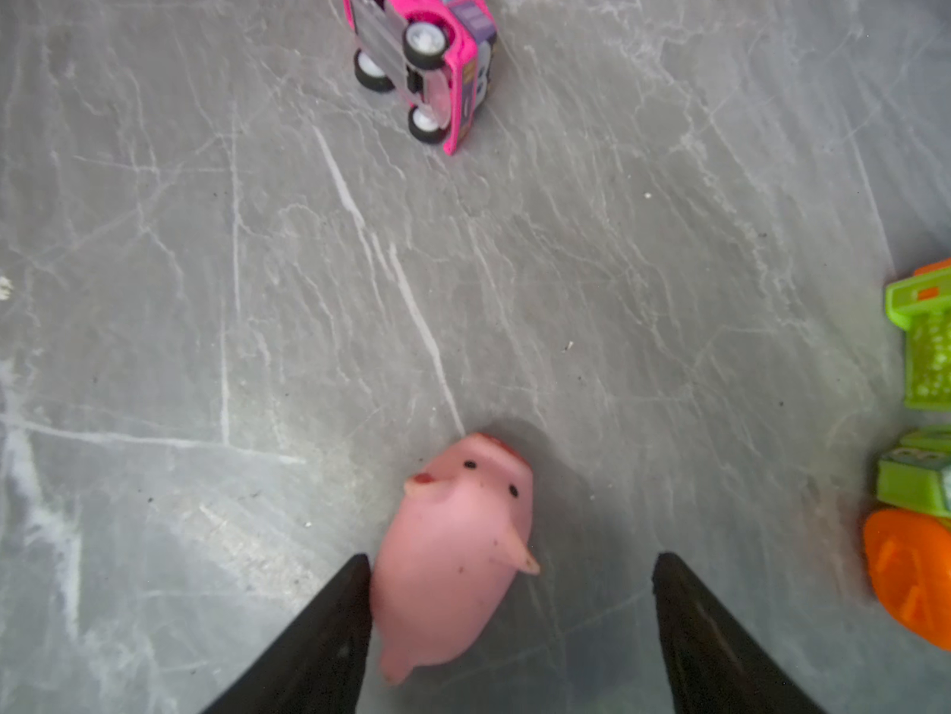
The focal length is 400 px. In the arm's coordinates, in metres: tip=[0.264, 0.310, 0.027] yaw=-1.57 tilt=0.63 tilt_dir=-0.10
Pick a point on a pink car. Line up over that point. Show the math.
Pink car: pixel (426, 43)
Where the gripper would land: (508, 573)
Gap right in the picture ≈ -0.021 m
Gap up in the picture ≈ 0.117 m
Picture right, in the arm's axes = (cos(yaw), sin(yaw)) = (cos(-1.57), sin(-1.57)) = (0.001, -1.000)
Picture up, in the arm's axes = (-sin(yaw), cos(yaw)) = (1.000, 0.001)
Move = gap right × picture right + gap up × picture up = -0.021 × (0.001, -1.000) + 0.117 × (1.000, 0.001) = (0.117, 0.021) m
Goal = tip + move = (0.264, 0.310) + (0.117, 0.021) = (0.381, 0.331) m
Length of the move = √(0.117² + 0.021²) = 0.119 m
Lined up already (within 0.02 m)? 0.119 ≥ 0.02, so no
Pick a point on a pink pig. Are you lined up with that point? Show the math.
Pink pig: pixel (453, 554)
Where the gripper would land: (508, 573)
Gap right in the picture ≈ -0.013 m
Gap up in the picture ≈ 0.008 m
Picture right, in the arm's axes = (cos(yaw), sin(yaw)) = (cos(-1.57), sin(-1.57)) = (0.001, -1.000)
Picture up, in the arm's axes = (-sin(yaw), cos(yaw)) = (1.000, 0.001)
Move = gap right × picture right + gap up × picture up = -0.013 × (0.001, -1.000) + 0.008 × (1.000, 0.001) = (0.008, 0.013) m
Goal = tip + move = (0.264, 0.310) + (0.008, 0.013) = (0.272, 0.323) m
Length of the move = √(0.008² + 0.013²) = 0.015 m
Lined up (within 0.02 m)? 0.015 < 0.02, so yes
